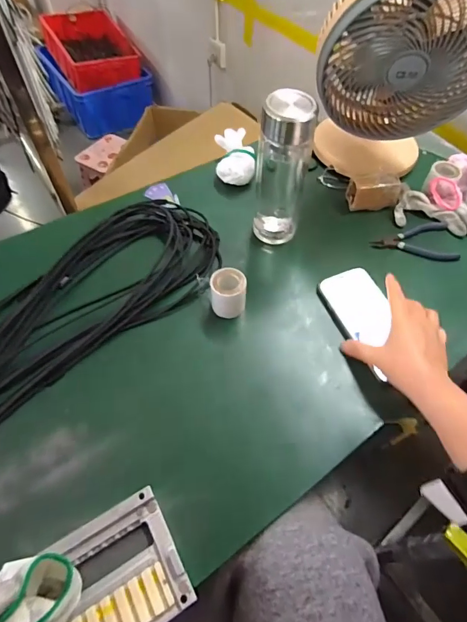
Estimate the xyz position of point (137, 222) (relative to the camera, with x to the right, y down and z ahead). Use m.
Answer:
(-0.142, -0.135, 0.585)

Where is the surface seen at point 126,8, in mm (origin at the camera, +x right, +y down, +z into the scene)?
(-465, -1322, 1641)

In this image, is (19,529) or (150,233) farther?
(150,233)

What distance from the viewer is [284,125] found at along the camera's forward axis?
0.434 m

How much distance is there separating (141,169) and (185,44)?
0.634 meters

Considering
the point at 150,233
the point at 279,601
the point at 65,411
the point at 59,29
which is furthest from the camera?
the point at 59,29

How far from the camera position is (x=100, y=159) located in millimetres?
1544

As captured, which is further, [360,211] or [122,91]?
[122,91]

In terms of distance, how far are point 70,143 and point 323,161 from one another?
180.5cm

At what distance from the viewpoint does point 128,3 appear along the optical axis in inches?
63.06

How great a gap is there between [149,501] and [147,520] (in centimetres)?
1.5

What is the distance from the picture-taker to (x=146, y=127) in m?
1.554

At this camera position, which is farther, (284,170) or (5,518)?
(284,170)

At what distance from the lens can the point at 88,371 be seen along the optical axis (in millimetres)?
469

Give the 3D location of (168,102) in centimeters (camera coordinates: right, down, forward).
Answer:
(-30.0, -97.0, 177.1)

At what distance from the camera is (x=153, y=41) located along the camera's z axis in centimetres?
163.3

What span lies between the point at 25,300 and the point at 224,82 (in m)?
1.267

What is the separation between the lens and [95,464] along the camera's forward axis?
423 millimetres

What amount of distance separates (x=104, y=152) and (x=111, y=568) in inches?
59.63

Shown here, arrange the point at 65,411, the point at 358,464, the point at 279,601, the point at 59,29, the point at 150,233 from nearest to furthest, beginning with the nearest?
the point at 279,601 → the point at 65,411 → the point at 150,233 → the point at 358,464 → the point at 59,29

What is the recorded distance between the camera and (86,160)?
5.080ft

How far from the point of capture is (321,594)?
358 mm

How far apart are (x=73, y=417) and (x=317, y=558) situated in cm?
28.0
